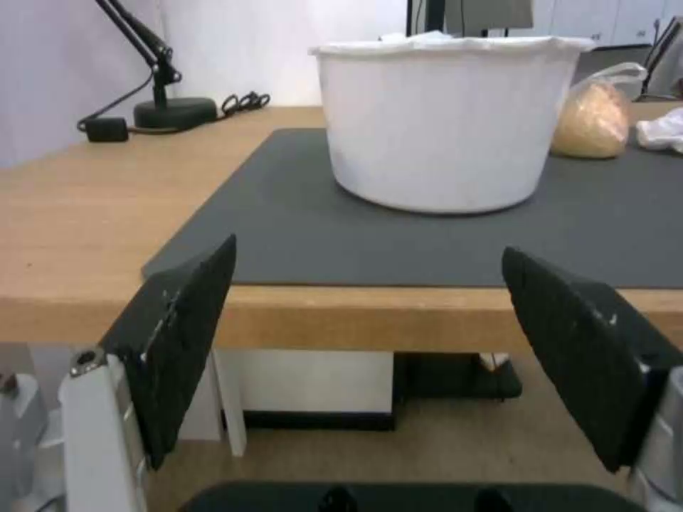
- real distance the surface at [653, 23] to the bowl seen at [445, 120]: 342 cm
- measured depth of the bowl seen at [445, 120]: 24 cm
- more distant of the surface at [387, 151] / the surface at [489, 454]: The surface at [489, 454]
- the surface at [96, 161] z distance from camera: 45 cm
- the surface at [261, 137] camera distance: 54 cm
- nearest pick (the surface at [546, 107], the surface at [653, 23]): The surface at [546, 107]
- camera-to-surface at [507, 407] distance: 115 cm
